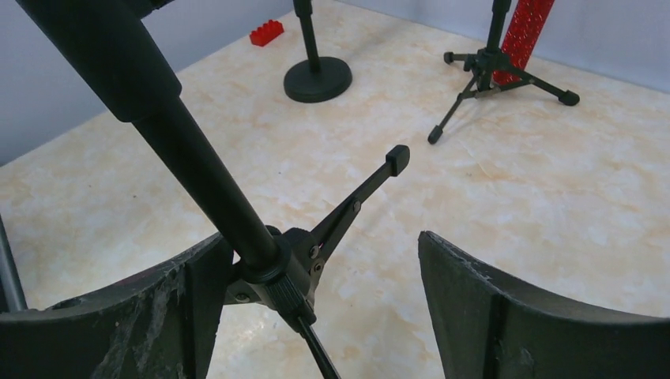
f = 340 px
point (13, 211) vs point (272, 313) farther - Point (13, 211).
depth gap point (287, 39) vs point (517, 309) - 59 centimetres.
point (369, 310) distance to camera - 31 centimetres.
viewer distance to point (313, 83) - 52 centimetres.
range to point (481, 154) - 40 centimetres.
point (272, 313) distance from point (369, 310) - 9 centimetres.
d(point (313, 83), point (481, 154)) - 27 centimetres.
